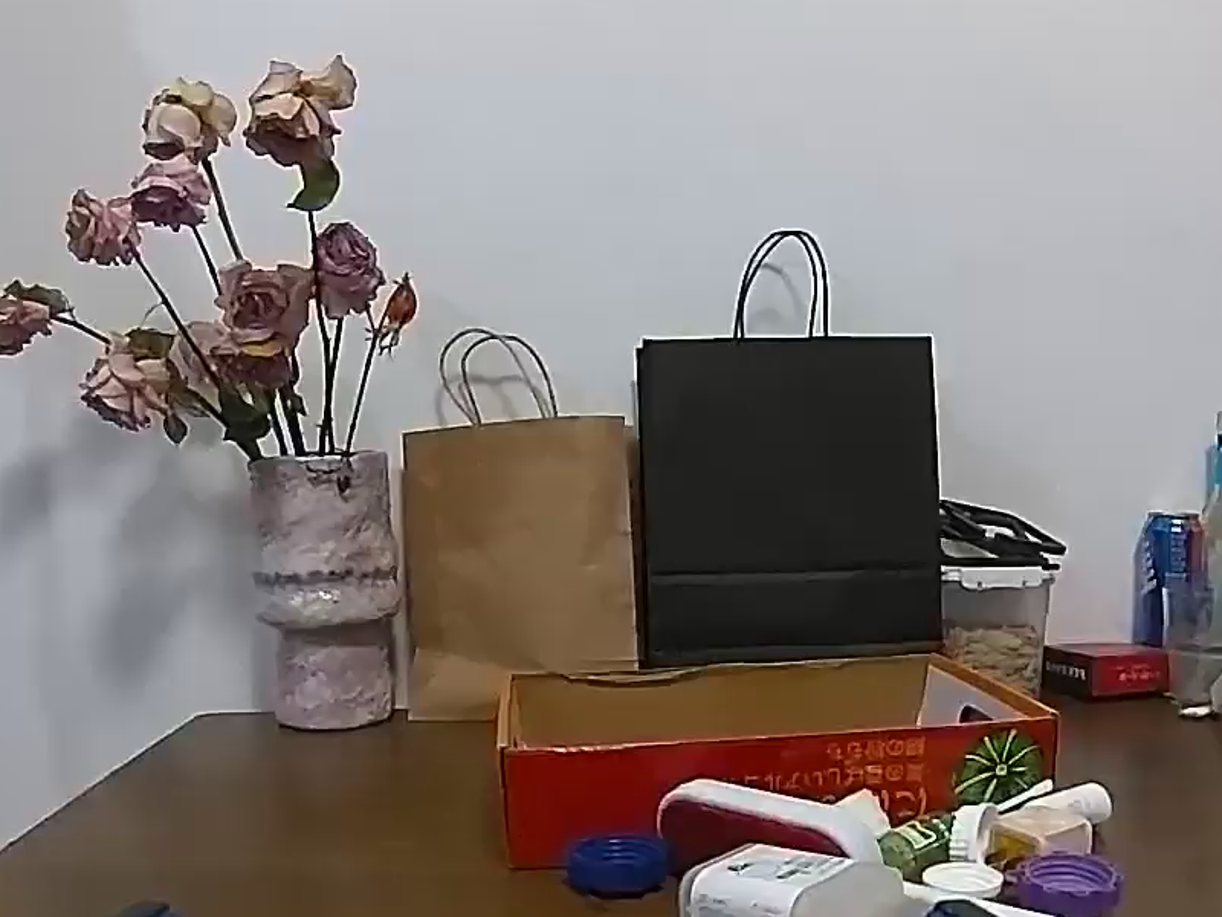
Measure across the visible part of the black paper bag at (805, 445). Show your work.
True size ≈ 25.3 cm
Opposite edges: (638, 451), (935, 442)
Size in the image = √((935 - 638)² + (451 - 442)²) = 297 px
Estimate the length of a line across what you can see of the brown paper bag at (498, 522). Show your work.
True size ≈ 20.6 cm
Opposite edges: (404, 526), (630, 518)
Size in the image = √((630 - 404)² + (526 - 518)²) = 226 px
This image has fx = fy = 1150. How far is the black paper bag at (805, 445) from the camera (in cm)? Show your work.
Distance from the camera = focal length · true size / size in the image = 1150 · 25.3 / 297 = 98.0 cm
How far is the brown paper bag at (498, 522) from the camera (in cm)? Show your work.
Distance from the camera = focal length · true size / size in the image = 1150 · 20.6 / 226 = 104.8 cm
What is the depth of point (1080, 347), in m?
1.00
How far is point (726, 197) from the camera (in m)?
1.00
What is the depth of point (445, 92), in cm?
100.2
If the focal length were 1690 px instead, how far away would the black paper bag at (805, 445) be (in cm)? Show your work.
Distance from the camera = focal length · true size / size in the image = 1690 · 25.3 / 297 = 144.0 cm
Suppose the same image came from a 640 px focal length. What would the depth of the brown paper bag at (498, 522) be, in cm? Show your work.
Distance from the camera = focal length · true size / size in the image = 640 · 20.6 / 226 = 58.3 cm
